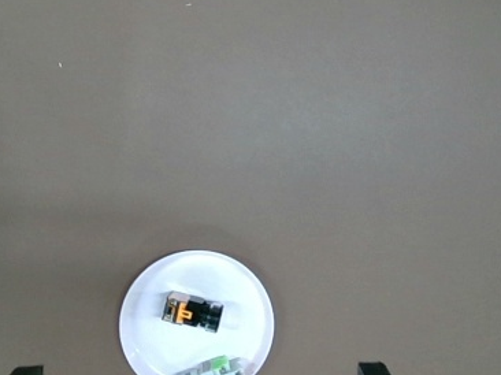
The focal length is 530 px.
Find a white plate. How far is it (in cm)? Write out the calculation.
Position in the image: (160, 349)
Opposite edges: (119, 326), (273, 326)
Apparent size = 273 - 119 = 154 px
Real size ~ 18.5 cm
Distance from the camera = focal length * real size / apparent size = 530 * 18.5 / 154 = 63.7 cm
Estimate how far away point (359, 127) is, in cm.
64.9
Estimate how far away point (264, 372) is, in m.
0.660
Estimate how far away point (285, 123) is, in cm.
64.3
